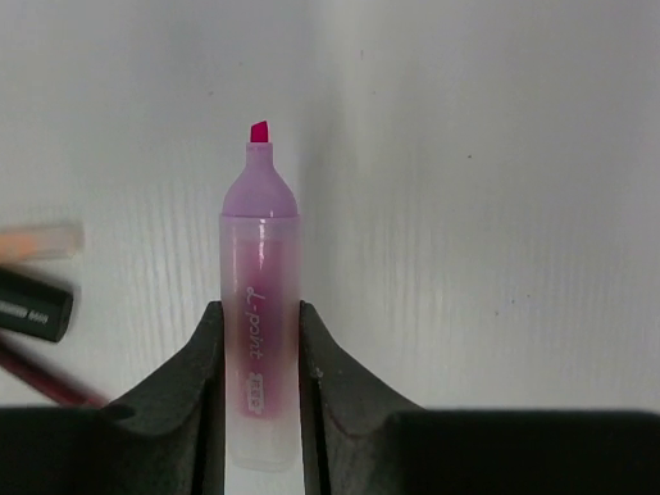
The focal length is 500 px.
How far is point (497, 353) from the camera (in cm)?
20.3
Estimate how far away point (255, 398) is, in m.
0.145
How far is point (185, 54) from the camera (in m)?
0.198
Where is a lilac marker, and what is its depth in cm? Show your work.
Location: (260, 212)
Edge pixels: (260, 123), (260, 468)
Apparent size = 468 - 123 = 345 px
True size: about 10.1 cm
Depth = focal length * true size / apparent size = 500 * 10.1 / 345 = 14.6 cm
